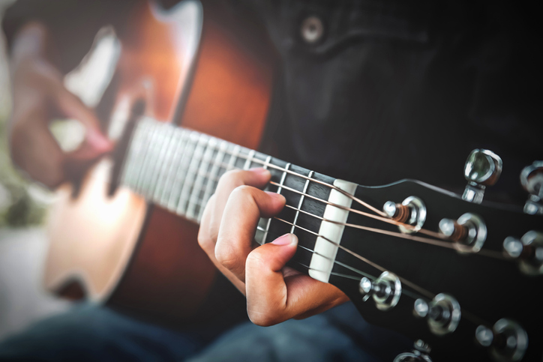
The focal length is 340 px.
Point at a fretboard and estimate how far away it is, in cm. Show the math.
Pixel: (200, 170)
Edges: (128, 150), (344, 219)
Size in the image = sqrt((344 - 128)^2 + (219 - 150)^2) = 227 px
Real size: about 21.5 cm
Depth = focal length * real size / size in the image = 340 * 21.5 / 227 = 32.2 cm
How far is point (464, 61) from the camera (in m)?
0.30
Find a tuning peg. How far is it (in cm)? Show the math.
Pixel: (481, 174)
Edges: (470, 201), (489, 151)
Size in the image = sqrt((489 - 470)^2 + (201 - 151)^2) = 53 px
Real size: about 2.9 cm
Depth = focal length * real size / size in the image = 340 * 2.9 / 53 = 18.6 cm
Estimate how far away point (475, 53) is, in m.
0.29
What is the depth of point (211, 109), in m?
0.41
